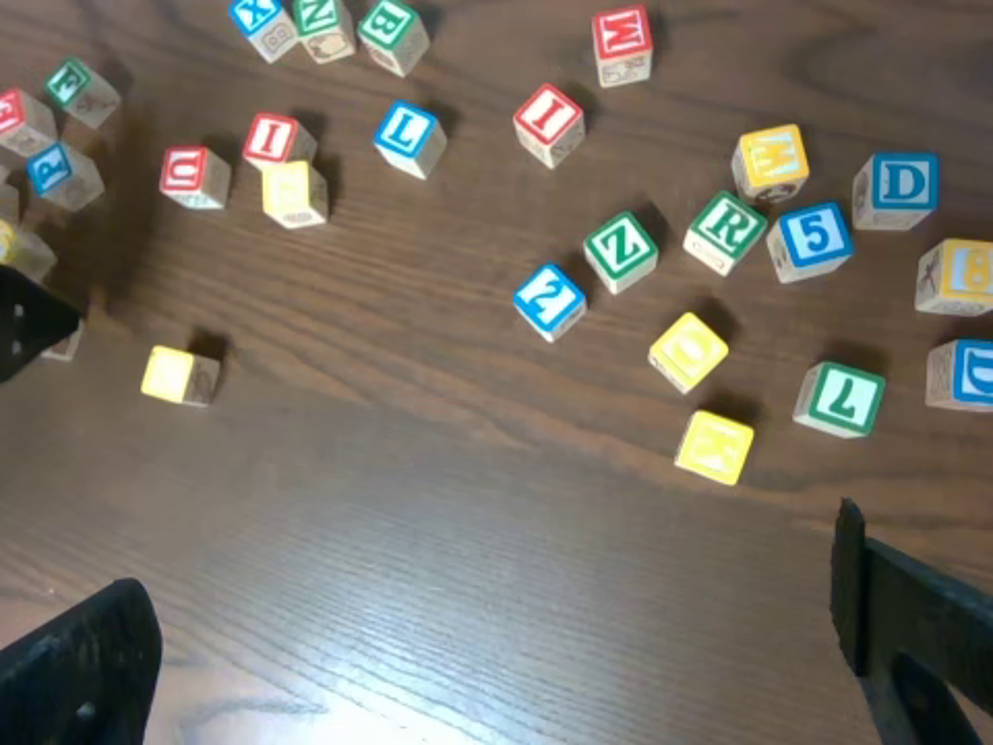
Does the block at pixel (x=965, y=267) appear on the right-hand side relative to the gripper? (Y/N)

Y.

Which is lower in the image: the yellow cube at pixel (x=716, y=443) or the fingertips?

The fingertips.

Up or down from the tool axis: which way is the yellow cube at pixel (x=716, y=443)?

Down.

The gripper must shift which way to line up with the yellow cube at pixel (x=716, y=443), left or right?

Right.

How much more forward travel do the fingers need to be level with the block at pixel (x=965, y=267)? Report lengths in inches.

~9.8 inches.

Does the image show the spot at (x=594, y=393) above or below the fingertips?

Above.

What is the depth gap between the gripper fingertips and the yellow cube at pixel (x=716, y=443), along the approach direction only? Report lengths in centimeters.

~22.3 centimeters.

